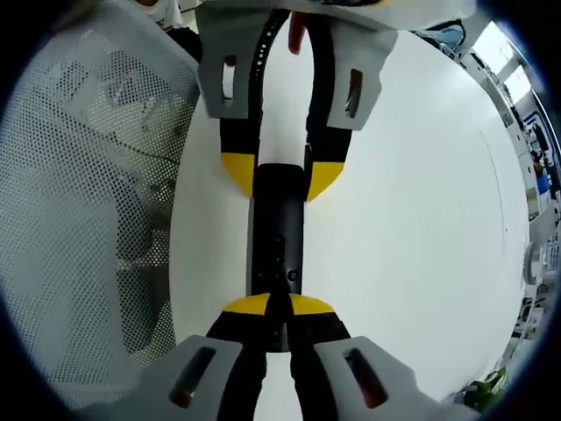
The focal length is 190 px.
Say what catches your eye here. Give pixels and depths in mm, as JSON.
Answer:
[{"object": "remote", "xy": [279, 228], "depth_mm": 138}]

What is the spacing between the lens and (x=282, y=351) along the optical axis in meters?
0.119

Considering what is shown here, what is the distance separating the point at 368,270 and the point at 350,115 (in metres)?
0.123

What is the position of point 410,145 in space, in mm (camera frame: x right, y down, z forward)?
(153, -77, 165)

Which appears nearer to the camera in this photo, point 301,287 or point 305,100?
point 301,287

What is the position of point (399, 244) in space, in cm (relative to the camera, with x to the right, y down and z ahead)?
(11.2, 3.1, 14.5)

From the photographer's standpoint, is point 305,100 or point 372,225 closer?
point 372,225

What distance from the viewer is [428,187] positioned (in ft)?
0.514

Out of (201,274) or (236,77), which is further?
(201,274)

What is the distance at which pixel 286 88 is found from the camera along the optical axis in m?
0.172

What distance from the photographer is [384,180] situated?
0.155 m

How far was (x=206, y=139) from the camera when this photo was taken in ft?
0.515

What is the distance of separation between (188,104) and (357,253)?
247 mm

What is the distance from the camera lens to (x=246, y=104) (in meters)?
0.080

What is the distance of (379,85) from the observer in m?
0.070

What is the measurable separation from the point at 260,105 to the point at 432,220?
7.84 inches

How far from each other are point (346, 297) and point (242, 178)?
0.126m

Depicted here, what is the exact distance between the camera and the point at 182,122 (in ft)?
0.599
